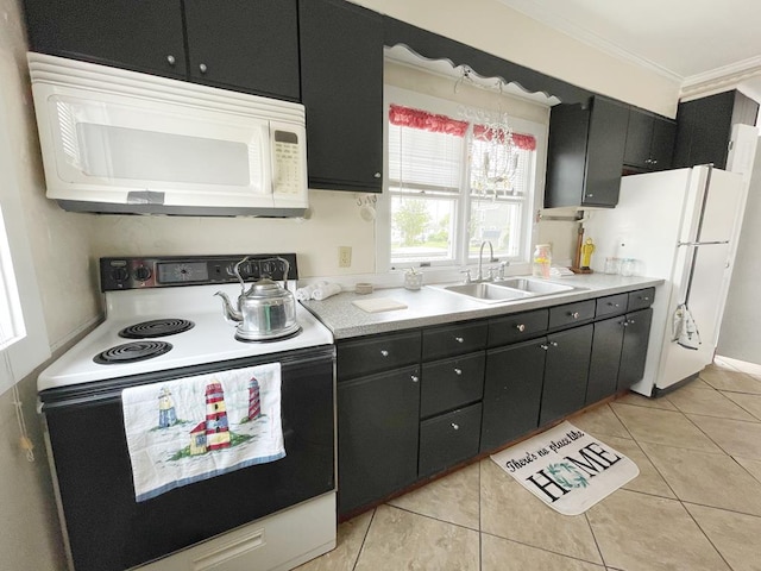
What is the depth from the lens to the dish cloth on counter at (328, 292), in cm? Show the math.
Edge pixels: (311, 295), (341, 287)
Actual span across the line of sight ~ 16.7 cm
Apparent span = sqrt((341 - 311)**2 + (295 - 287)**2) = 31 px
Focal length ~ 310 px
Depth = focal length * actual span / apparent span = 310 * 16.7 / 31 = 167.0 cm
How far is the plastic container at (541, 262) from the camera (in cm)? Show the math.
Edge pixels: (543, 243), (540, 277)
Actual span across the line of sight ~ 26.5 cm
Apparent span = sqrt((543 - 540)**2 + (277 - 243)**2) = 34 px
Depth = focal length * actual span / apparent span = 310 * 26.5 / 34 = 241.6 cm
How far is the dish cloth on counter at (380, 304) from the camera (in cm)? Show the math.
Edge pixels: (356, 307), (403, 302)
Actual span across the line of sight ~ 23.6 cm
Apparent span = sqrt((403 - 356)**2 + (307 - 302)**2) = 47 px
Depth = focal length * actual span / apparent span = 310 * 23.6 / 47 = 155.7 cm
